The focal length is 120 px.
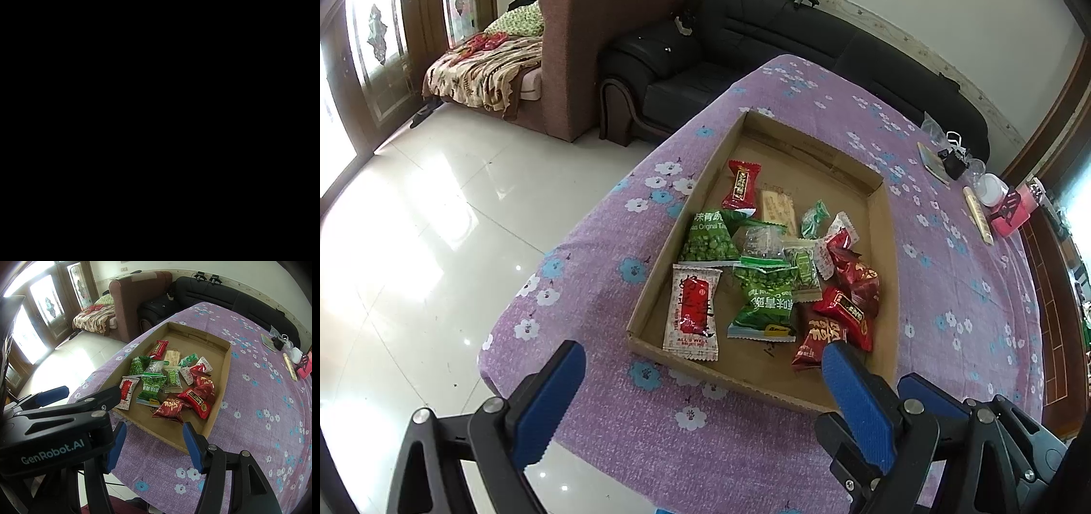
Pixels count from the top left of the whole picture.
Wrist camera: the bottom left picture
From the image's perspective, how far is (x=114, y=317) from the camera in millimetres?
1222

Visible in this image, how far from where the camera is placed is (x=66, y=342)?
6.122 feet

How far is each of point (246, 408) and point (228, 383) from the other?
0.074 meters

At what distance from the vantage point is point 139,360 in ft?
0.787

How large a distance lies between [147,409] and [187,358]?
0.140 m

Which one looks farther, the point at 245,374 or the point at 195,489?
the point at 245,374

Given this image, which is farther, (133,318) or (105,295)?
(105,295)

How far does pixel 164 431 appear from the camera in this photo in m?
0.199

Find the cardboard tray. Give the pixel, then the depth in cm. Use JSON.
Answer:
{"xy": [226, 369], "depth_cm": 23.3}

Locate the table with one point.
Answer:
(262, 397)

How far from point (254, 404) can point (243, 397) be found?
0.040 metres

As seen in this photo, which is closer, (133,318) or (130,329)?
(133,318)

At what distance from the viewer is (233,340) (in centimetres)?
32.5

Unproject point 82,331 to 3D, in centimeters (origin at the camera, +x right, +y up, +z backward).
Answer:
(-152.4, 131.0, -197.4)

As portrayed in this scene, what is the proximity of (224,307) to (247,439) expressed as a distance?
4.841 feet

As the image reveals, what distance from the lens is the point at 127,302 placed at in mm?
975

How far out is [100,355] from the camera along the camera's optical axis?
1.474m

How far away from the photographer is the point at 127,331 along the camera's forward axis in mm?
1286

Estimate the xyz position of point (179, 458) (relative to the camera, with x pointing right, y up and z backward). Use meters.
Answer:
(0.042, -0.108, -0.174)
